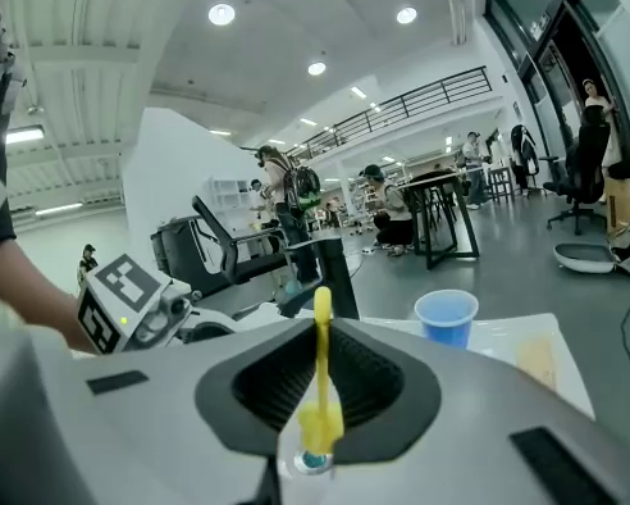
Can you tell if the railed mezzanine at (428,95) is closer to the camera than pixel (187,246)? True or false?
false
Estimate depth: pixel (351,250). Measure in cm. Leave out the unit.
298.7
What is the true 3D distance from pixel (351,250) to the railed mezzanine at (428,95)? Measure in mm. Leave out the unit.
5472
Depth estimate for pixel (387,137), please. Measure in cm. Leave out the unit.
491.3
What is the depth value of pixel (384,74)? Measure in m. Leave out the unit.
4.397
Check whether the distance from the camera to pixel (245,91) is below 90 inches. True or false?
false
